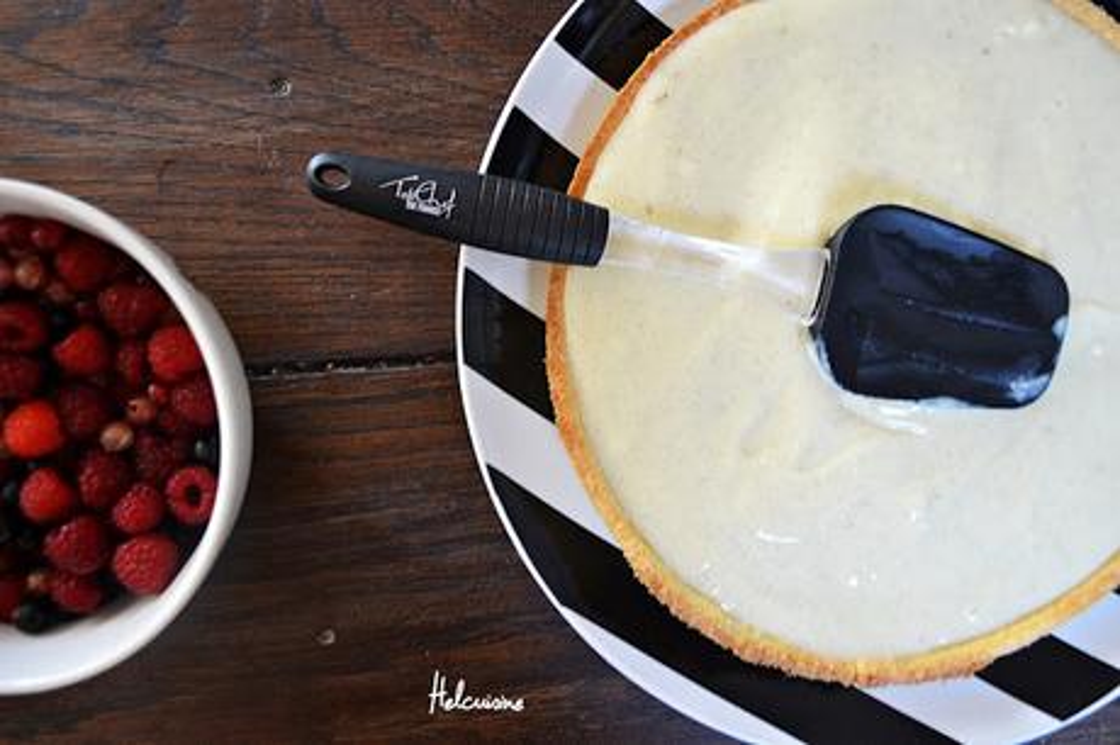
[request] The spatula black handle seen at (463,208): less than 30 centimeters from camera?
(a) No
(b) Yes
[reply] a
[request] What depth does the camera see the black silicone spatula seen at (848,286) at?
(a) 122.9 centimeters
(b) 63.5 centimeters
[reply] b
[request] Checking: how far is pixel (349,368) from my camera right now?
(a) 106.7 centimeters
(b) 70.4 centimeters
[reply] b
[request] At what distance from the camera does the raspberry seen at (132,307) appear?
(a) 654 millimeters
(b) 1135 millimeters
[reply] a
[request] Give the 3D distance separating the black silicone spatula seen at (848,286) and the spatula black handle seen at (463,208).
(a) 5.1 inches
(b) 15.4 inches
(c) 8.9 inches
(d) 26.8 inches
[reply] a
